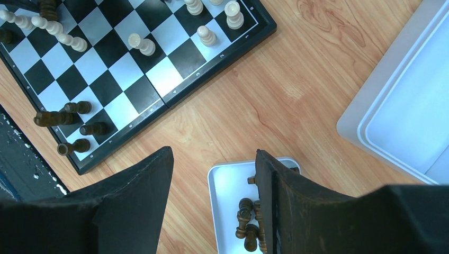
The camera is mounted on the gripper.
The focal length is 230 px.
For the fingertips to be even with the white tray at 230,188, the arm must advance 1.2 in.
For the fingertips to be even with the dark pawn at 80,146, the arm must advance 2.5 in.
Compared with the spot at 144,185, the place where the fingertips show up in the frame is higher.
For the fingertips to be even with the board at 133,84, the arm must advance 4.5 in.
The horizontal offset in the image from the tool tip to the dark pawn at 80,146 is 6.1 in to the left.
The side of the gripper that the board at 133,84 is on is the left.
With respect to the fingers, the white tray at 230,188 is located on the right.
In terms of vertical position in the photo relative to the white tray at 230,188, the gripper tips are further up.
